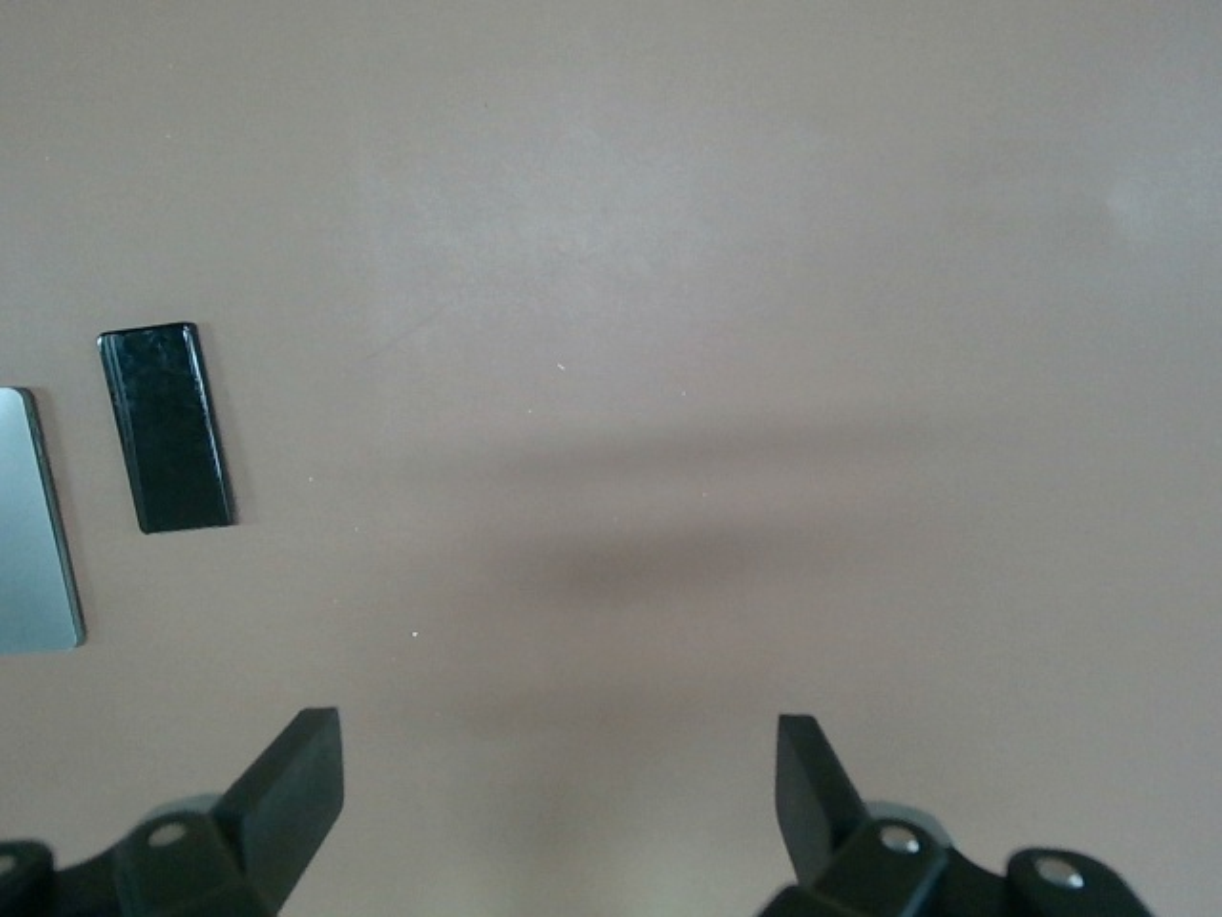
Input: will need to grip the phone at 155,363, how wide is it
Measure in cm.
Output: About 7.5 centimetres
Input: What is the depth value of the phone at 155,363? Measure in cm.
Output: About 55.5 centimetres
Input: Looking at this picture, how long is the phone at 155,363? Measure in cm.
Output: About 15.6 centimetres
